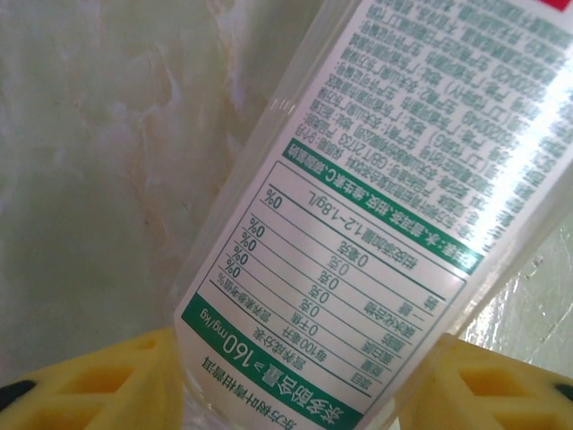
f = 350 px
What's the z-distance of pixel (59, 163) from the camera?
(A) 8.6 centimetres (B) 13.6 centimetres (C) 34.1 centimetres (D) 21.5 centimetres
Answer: B
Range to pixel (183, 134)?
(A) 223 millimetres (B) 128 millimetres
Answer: B
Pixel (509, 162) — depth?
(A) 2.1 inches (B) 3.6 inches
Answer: A
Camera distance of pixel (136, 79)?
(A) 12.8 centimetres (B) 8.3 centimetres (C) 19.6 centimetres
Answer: A
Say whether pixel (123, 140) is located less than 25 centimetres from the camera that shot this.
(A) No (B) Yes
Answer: B
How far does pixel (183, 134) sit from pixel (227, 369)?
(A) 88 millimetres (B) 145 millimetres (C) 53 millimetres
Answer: A
